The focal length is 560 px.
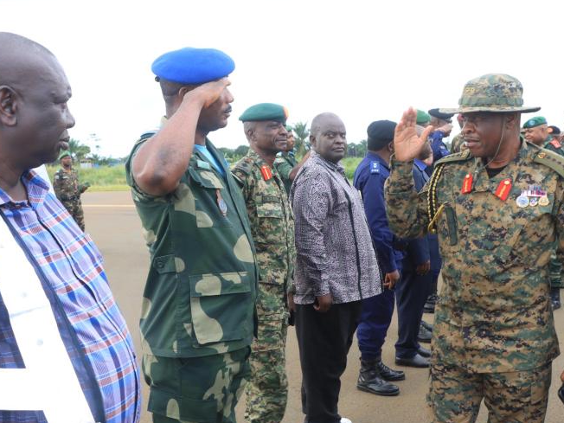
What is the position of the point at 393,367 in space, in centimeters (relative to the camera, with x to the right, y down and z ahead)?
(99, 138, 489)

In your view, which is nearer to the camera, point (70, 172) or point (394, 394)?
point (394, 394)

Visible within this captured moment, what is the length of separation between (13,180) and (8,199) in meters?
0.10

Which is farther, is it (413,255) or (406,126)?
(413,255)

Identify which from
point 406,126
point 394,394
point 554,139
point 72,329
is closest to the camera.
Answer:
point 72,329

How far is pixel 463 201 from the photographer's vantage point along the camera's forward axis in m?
2.66

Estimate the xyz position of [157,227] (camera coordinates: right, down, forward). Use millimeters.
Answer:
(-483, 61, 2175)

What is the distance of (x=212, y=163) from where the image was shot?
238cm

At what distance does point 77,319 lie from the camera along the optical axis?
1.40 m

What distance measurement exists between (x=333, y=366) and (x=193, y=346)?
165 cm

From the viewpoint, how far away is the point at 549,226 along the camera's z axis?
2.50 meters

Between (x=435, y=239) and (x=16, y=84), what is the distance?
475 cm

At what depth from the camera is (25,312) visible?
1280mm

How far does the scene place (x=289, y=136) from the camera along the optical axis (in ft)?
12.8

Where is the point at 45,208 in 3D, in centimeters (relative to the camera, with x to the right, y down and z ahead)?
(-66, -1, 156)

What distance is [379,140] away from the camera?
15.1 feet

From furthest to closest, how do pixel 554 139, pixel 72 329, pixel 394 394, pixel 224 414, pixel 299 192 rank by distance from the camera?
pixel 554 139 > pixel 394 394 > pixel 299 192 > pixel 224 414 > pixel 72 329

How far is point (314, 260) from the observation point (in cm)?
348

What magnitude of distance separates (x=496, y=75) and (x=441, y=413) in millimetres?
1630

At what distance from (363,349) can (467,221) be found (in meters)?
2.13

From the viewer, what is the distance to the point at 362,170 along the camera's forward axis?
15.4 ft

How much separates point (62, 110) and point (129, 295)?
624 centimetres

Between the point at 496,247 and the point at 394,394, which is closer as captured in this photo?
the point at 496,247
